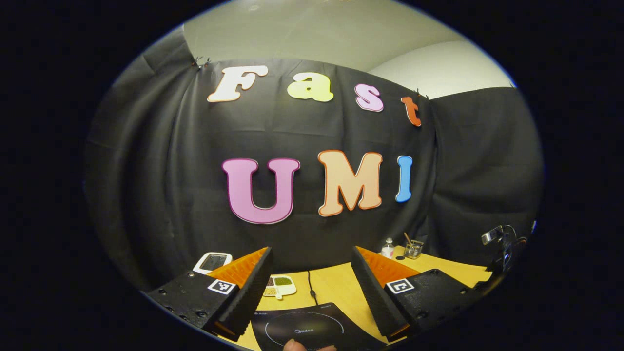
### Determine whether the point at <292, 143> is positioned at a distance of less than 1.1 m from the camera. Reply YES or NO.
YES.

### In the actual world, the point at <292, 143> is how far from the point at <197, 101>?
Just about 0.568 m.

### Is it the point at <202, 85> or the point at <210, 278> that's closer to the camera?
The point at <210, 278> is nearer the lens.

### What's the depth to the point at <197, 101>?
About 0.520 m from the camera.

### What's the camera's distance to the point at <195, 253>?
Estimated at 0.472 m.

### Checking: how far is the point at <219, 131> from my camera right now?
0.552 m from the camera.

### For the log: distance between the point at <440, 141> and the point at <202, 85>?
Best guess: 1.648 m.

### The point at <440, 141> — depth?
0.879 m from the camera.

